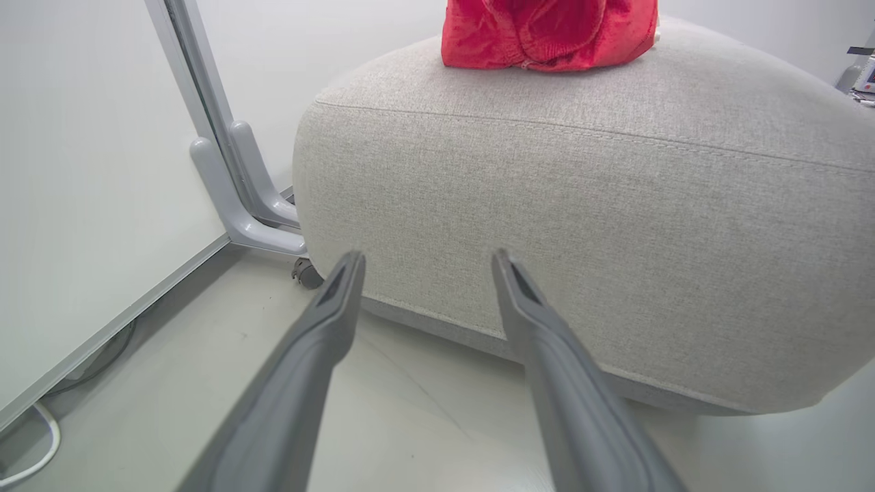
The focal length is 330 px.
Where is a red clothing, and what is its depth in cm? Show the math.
Pixel: (546, 34)
Edge pixels: (442, 36), (655, 36)
Apparent size = 655 - 442 = 213 px
Real size ≈ 17.6 cm
Distance = focal length · real size / apparent size = 330 · 17.6 / 213 = 27.3 cm
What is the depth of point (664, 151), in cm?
22.1
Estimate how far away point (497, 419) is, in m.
0.398
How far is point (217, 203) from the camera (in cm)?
53.9
